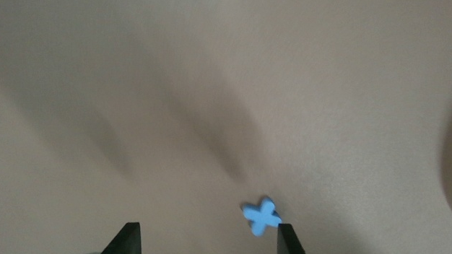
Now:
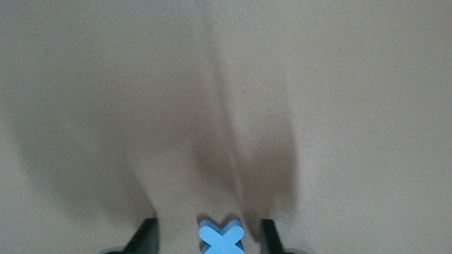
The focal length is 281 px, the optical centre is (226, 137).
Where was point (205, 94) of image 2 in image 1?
[213, 121]
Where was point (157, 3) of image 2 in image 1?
[160, 75]
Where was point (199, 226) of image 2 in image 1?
[242, 210]
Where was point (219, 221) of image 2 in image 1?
[255, 203]
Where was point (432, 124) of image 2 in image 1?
[383, 81]
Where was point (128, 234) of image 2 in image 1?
[198, 231]
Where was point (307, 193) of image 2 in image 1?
[310, 162]
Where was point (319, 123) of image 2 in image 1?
[299, 112]
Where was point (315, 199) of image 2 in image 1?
[317, 164]
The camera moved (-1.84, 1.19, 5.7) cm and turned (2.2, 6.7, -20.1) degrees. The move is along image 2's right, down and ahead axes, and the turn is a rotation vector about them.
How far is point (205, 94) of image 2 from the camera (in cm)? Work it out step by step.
In image 1: (213, 121)
Lens distortion: small
Without the rotation = (213, 121) rotated by (-2.2, -6.7, 20.1) degrees = (185, 122)
Shift in y = 122 - 94 = 28 px
Pixels from centre = 122 - 137 = -15 px
Depth = (focal length * move down - pixels from centre * move ahead) / shift = (281 * 1.19 - (-15) * 5.7) / 28 = (334.39 - (-85.5)) / 28 = 419.89 / 28 = 15.0 cm
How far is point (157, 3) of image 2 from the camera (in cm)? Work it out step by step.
In image 1: (160, 75)
Lens distortion: small
Without the rotation = (160, 75) rotated by (-2.2, -6.7, 20.1) degrees = (150, 59)
Shift in y = 59 - 3 = 56 px
Pixels from centre = 59 - 137 = -78 px
Depth = (focal length * move down - pixels from centre * move ahead) / shift = (281 * 1.19 - (-78) * 5.7) / 56 = (334.39 - (-444.6)) / 56 = 778.99 / 56 = 13.9 cm
